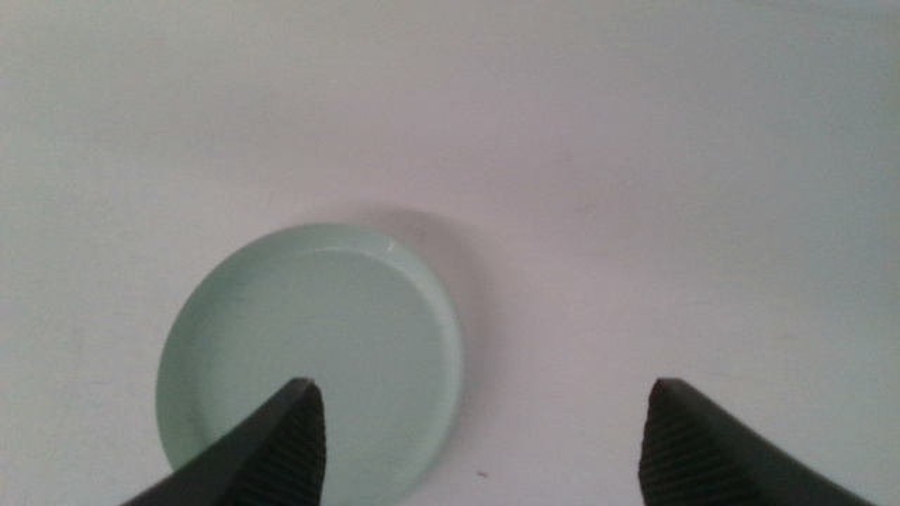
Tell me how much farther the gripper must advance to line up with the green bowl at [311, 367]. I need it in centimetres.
25.8 cm
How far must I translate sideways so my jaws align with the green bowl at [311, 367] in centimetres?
left 9.7 cm
